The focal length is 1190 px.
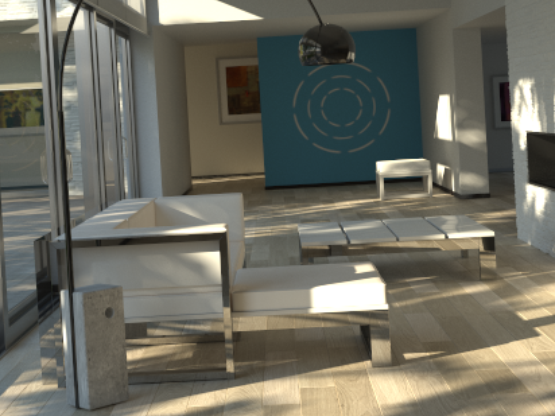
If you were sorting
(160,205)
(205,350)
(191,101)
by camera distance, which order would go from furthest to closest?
(191,101) > (160,205) > (205,350)

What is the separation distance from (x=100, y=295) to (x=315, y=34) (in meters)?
1.76

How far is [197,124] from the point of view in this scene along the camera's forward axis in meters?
20.9

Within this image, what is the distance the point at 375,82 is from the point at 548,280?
9.83 metres

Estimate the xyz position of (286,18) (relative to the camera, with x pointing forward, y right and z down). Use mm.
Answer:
(13684, 101, -2192)

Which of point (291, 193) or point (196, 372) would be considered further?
point (291, 193)

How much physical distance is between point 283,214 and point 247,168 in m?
7.98

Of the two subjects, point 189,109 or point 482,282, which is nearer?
point 482,282

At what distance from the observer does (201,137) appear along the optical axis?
826 inches

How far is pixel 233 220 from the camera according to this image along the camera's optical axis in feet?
23.8

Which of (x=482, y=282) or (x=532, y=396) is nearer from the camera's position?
(x=532, y=396)

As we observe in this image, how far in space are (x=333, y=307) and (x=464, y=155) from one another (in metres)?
8.70

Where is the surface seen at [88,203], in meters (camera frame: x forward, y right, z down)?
(9.22, -1.47, -0.03)

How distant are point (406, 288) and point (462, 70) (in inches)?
261

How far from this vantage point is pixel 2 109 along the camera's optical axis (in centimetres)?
646

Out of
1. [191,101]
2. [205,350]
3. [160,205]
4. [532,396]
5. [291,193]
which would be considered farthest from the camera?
[191,101]

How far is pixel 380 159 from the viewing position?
1716 centimetres

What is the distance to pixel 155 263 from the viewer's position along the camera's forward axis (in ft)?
17.3

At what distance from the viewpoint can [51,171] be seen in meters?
7.81

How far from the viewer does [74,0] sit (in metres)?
8.99

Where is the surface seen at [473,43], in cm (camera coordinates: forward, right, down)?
(1361, 224, -188)

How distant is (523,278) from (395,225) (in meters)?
1.05

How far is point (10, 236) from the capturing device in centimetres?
653
